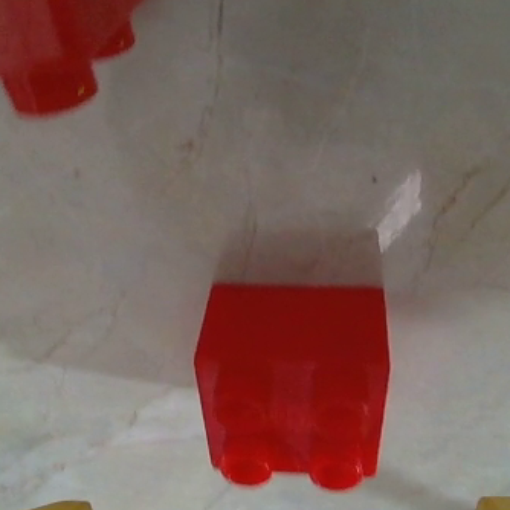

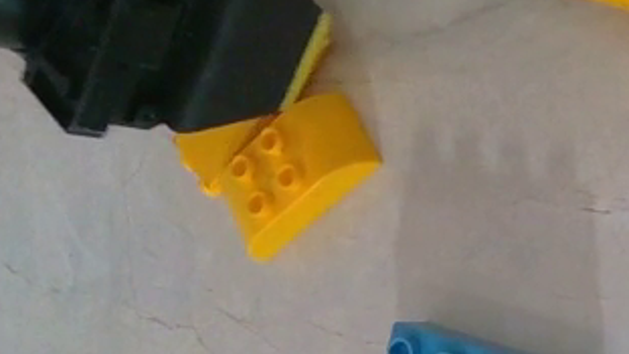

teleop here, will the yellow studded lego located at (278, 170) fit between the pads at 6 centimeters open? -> yes
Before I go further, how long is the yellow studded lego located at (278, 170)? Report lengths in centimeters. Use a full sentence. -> Lengthwise, the yellow studded lego located at (278, 170) comes in at around 5.8 centimeters.
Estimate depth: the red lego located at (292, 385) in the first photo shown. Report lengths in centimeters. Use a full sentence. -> The depth at the red lego located at (292, 385) in the first photo shown is 9.8 centimeters.
